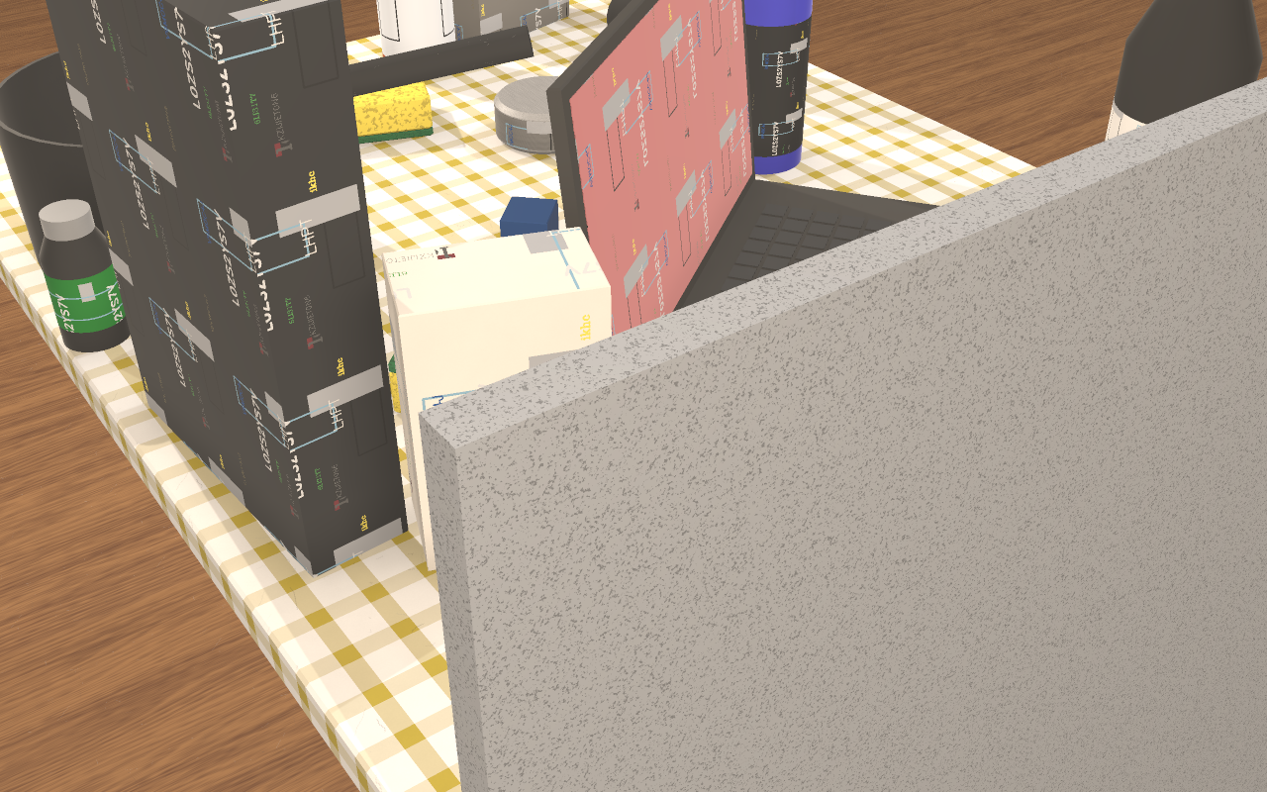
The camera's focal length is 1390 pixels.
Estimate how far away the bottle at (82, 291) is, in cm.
87.0
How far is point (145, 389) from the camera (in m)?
0.831
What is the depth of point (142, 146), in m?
0.664
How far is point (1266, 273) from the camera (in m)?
0.604
